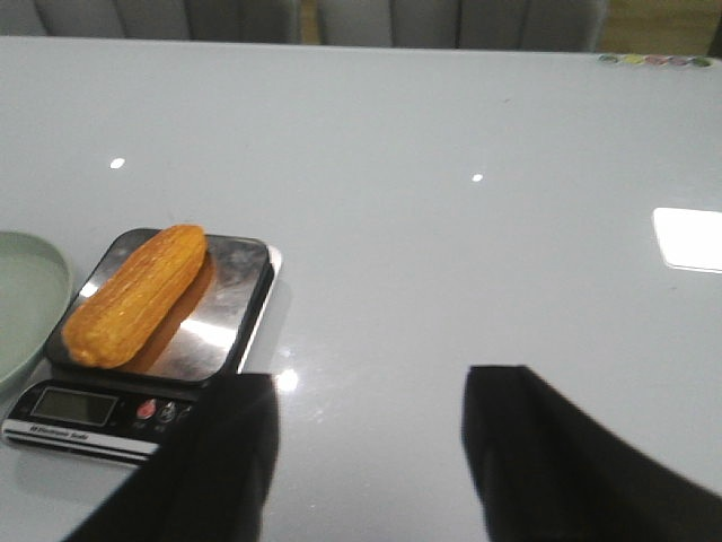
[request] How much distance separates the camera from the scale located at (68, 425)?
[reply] 36.9cm
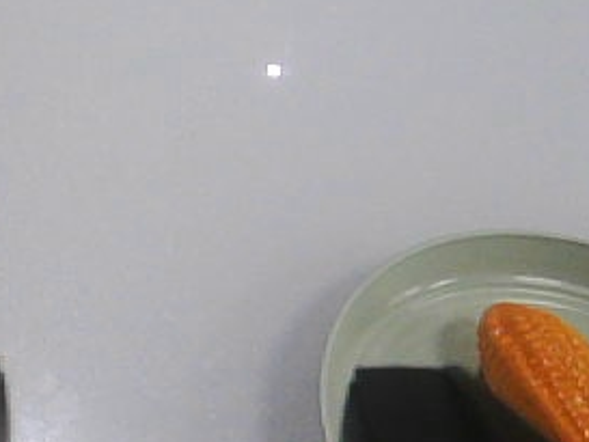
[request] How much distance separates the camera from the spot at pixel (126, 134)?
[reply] 51.0cm
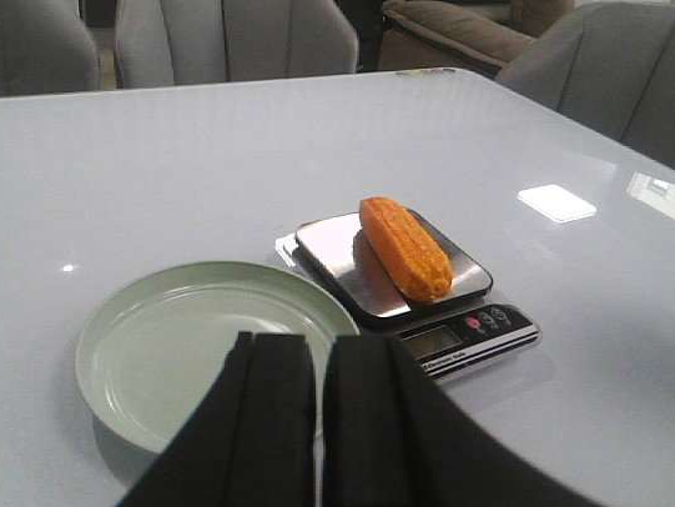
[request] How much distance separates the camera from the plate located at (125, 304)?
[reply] 46.2cm
